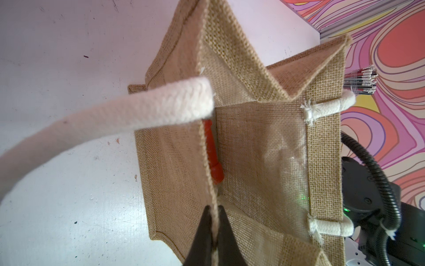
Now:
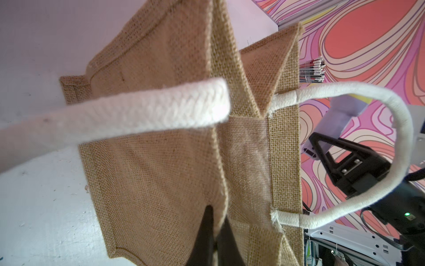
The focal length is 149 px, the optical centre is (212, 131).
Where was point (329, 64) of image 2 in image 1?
[383, 73]
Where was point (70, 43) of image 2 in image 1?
[135, 58]
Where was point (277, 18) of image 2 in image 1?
[319, 25]
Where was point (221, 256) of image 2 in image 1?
on the gripper
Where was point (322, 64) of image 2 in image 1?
[373, 73]
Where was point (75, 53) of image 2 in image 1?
[138, 66]
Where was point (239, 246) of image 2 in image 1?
[268, 254]
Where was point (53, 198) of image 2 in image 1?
[113, 182]
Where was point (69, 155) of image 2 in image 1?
[126, 148]
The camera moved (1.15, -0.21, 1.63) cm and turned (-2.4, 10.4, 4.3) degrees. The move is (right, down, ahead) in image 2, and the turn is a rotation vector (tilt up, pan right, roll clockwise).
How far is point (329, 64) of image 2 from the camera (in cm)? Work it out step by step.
In image 1: (383, 73)
Lens distortion: small
Corrected for the turn = (383, 73) rotated by (2.4, -10.4, -4.3) degrees = (329, 66)
Disparity in y = 66 - 64 = 2 px, too small to triangulate
Estimated depth ≈ 69.3 cm
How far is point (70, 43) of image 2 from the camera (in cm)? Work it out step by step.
In image 1: (135, 58)
Lens distortion: small, but non-square pixels can throw off triangulation
Estimated depth ≈ 19.5 cm
